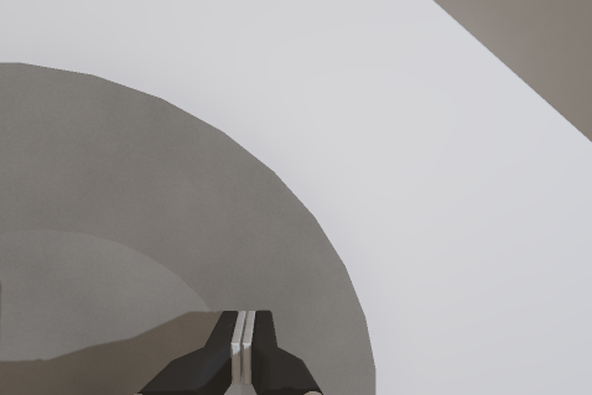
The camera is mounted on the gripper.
The Euclidean distance from the gripper fingertips to the plate at (130, 245) is 2.1 in.
The camera sees the surface at (286, 68) at a depth of 5.2 in.
Right now, the surface at (78, 306) is 2.5 in from the gripper tips.
